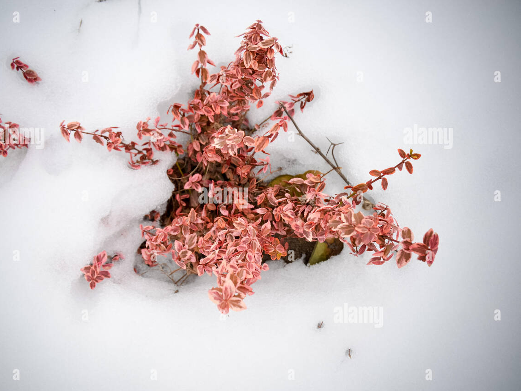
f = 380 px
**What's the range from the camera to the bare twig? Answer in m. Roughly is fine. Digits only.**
0.43

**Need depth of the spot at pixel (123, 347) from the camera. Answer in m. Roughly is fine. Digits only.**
0.45

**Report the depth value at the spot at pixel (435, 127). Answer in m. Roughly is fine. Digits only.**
0.45

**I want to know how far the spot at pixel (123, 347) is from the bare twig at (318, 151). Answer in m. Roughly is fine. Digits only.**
0.32

